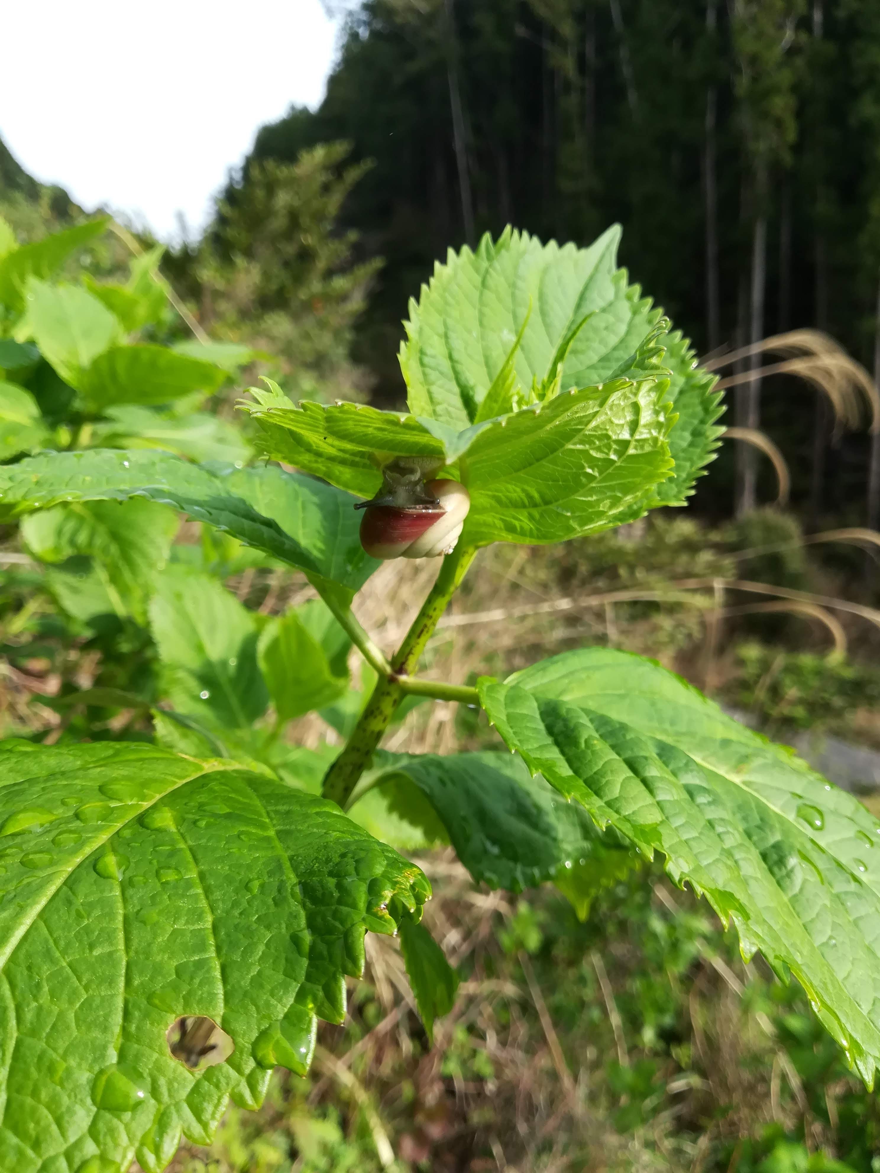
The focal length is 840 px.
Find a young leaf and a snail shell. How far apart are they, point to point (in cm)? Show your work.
Young leaf: pixel (499, 816), depth ≈ 17.4 cm
Snail shell: pixel (417, 524), depth ≈ 13.2 cm
Gap in the image plane ≈ 5.9 cm
Depth gap = 17.4 − 13.2 = 4.2 cm
Straight-line distance = √(gap in the image plane² + depth gap²) = √(5.9² + 4.2²) = 7.2 cm
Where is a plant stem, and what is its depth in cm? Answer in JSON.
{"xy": [398, 685], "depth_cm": 16.0}
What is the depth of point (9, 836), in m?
0.12
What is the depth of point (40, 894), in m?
0.11
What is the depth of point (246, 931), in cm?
11.0
